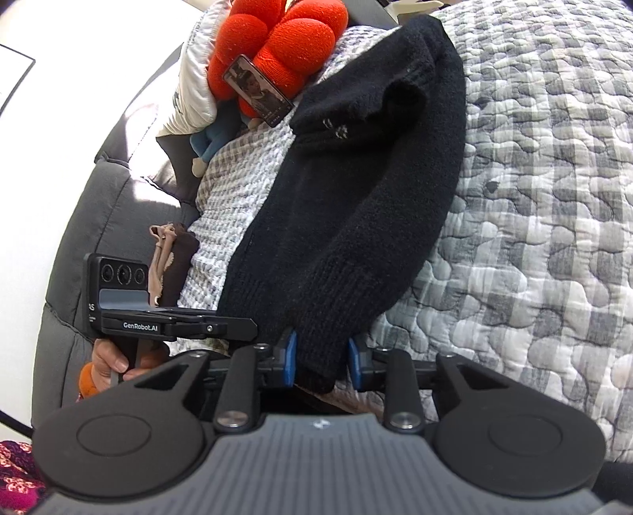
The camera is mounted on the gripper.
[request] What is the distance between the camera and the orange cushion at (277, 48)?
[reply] 18.4 in
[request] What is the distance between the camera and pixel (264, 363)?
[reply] 3.9 in
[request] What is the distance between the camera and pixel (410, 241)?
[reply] 6.6 in
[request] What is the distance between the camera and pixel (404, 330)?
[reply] 7.2 in
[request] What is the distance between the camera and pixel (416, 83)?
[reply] 6.3 in
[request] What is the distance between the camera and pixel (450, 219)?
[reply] 7.3 in
